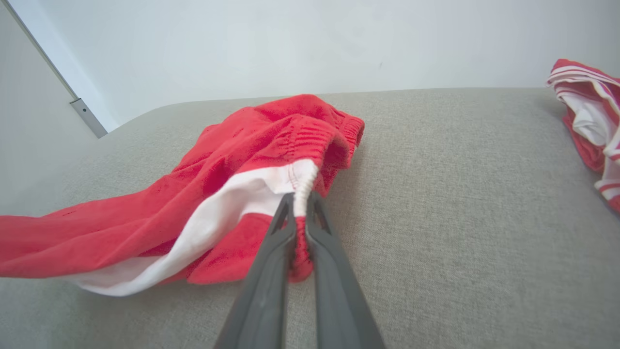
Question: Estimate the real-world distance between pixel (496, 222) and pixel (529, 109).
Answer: I get 185 mm.

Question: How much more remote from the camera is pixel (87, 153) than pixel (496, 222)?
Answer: Pixel (87, 153) is farther by 229 mm.

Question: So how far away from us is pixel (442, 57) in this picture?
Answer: Pixel (442, 57) sits about 456 mm away.

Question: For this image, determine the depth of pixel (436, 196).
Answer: Estimated at 182 mm.

